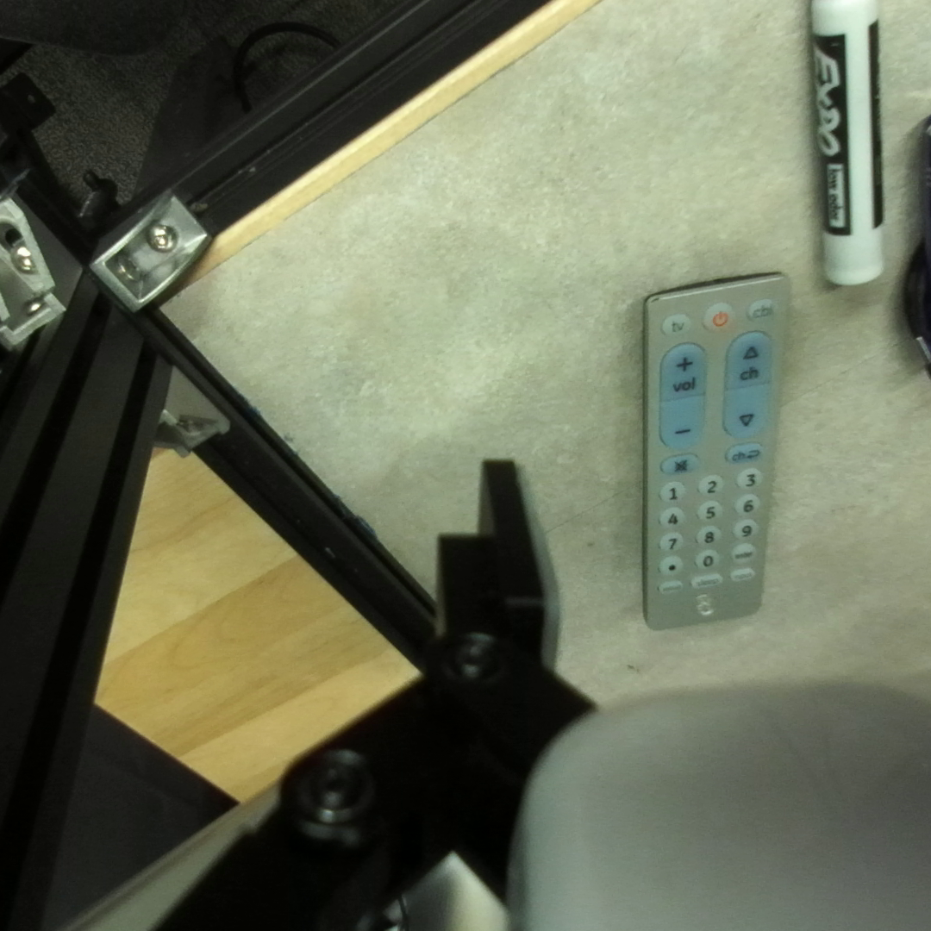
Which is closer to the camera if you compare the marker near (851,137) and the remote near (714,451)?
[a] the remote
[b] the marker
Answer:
[b] the marker
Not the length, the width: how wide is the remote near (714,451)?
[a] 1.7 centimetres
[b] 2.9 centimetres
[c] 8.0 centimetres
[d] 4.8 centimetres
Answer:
[d] 4.8 centimetres
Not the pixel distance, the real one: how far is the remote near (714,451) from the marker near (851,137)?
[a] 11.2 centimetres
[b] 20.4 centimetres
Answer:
[a] 11.2 centimetres
